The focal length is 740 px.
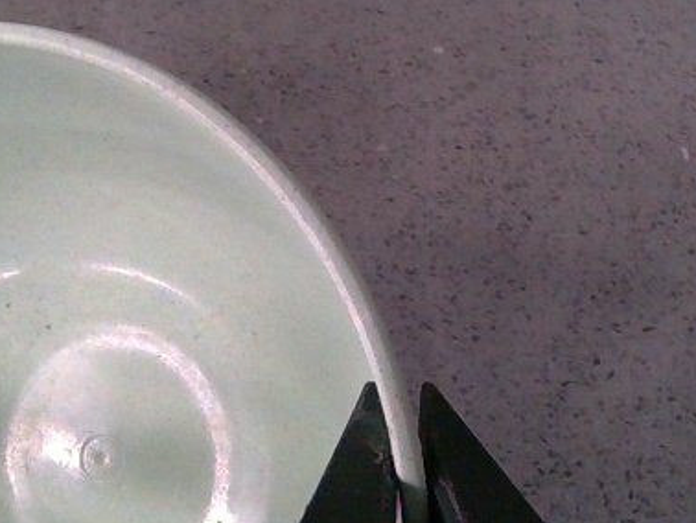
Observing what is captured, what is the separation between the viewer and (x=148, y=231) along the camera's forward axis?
13.4 centimetres

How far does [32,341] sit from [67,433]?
2.0cm

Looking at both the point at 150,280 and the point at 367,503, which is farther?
the point at 150,280

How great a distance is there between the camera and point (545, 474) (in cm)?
24.9

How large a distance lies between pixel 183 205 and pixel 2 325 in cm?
5.1

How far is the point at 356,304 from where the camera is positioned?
8.8 cm

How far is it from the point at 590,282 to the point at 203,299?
0.583ft

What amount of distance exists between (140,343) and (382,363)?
0.071m

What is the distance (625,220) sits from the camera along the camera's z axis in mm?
279

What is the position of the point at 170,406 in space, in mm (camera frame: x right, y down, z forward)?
(-35, 28, 143)

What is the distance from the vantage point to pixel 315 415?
0.128 metres

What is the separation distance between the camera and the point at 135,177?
0.412 feet

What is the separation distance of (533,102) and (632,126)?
0.131 feet

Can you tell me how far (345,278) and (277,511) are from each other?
6.5 cm

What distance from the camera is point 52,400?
146 millimetres

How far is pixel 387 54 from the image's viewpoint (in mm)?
324

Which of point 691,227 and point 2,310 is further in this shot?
point 691,227

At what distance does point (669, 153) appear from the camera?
287 mm

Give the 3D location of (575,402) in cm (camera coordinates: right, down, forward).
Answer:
(7.8, 4.8, 25.7)

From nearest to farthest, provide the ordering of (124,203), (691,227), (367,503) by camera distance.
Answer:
1. (367,503)
2. (124,203)
3. (691,227)

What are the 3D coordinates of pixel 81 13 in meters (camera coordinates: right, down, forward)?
(-0.134, -0.125, 0.361)

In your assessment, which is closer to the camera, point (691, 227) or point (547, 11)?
point (691, 227)

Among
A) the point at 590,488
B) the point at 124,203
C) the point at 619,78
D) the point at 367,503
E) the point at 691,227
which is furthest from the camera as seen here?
the point at 619,78
